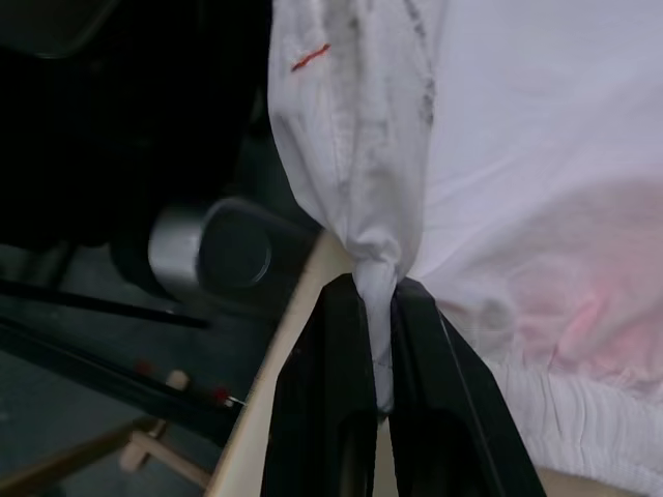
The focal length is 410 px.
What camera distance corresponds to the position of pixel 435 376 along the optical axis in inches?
2.75

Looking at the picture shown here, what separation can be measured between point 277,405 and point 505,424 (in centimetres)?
3.6

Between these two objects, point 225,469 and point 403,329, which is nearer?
point 403,329

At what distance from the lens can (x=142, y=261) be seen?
1.029 feet

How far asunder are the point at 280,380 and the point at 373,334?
0.066 feet

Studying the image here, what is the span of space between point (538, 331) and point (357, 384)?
0.07m

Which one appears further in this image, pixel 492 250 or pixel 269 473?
pixel 492 250

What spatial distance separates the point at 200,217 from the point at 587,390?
0.807ft

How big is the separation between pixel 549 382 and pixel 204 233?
233mm

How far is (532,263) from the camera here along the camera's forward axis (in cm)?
10.9

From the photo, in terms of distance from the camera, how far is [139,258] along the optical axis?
0.32m

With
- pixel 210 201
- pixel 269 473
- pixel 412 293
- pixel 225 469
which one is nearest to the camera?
pixel 269 473

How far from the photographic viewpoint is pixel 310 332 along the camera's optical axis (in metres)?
0.07

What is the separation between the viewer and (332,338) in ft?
0.22

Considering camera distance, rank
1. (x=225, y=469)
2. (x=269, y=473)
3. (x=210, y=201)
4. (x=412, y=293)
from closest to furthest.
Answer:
(x=269, y=473)
(x=412, y=293)
(x=225, y=469)
(x=210, y=201)

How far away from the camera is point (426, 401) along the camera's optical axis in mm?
68

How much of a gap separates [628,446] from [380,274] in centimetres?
7.5

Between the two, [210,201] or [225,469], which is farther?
[210,201]

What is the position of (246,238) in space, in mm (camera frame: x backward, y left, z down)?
(-303, 60, -7)

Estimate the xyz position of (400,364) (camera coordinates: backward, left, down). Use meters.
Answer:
(-0.072, -0.013, 0.021)

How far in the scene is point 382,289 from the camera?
8.3cm

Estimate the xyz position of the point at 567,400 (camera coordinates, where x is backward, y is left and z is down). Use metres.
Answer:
(-0.101, -0.060, 0.038)

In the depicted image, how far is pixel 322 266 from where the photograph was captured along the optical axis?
0.09 m
